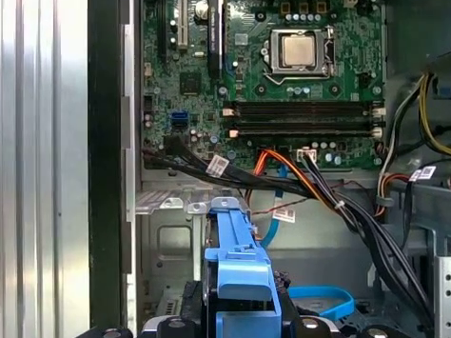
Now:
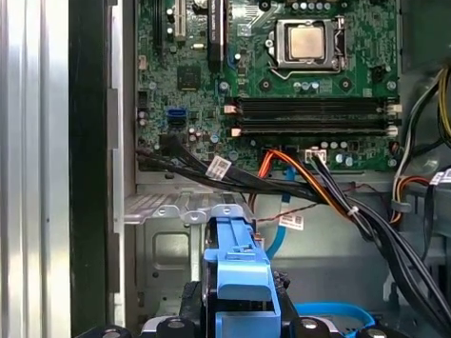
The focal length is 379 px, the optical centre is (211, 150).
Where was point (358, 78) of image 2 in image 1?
[346, 83]
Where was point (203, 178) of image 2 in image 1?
[203, 175]
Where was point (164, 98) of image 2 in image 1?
[167, 102]
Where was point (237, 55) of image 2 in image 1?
[235, 63]
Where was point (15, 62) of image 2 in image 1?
[30, 69]
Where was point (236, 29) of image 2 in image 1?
[234, 39]
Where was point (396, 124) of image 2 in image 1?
[381, 126]
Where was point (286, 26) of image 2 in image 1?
[280, 35]
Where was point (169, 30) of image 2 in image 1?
[172, 40]
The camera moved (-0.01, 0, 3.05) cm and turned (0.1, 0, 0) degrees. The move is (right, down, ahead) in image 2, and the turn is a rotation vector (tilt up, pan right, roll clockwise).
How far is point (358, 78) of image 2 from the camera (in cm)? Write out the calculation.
Match in image 1: (346, 83)
Lens distortion: small
Without the rotation = (346, 83) rotated by (-0.1, 0, 0) degrees = (346, 84)
Disparity in x = 346 − 358 = -12 px
Pixels from centre = 346 − 211 = 135 px
Depth = (focal length × move right − pixels from centre × move ahead) / disparity = (379 × (-0.01) − 135 × 3.05) / (-12) = (-3.79 − 411.75) / (-12) = -415.54 / (-12) = 34.6 cm
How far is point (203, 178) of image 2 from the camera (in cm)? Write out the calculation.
Match in image 1: (203, 175)
Lens distortion: small
Without the rotation = (203, 175) rotated by (-0.1, 0, 0) degrees = (203, 176)
Disparity in y = 176 − 178 = -2 px, too small to triangulate
Depth ≈ 29.1 cm
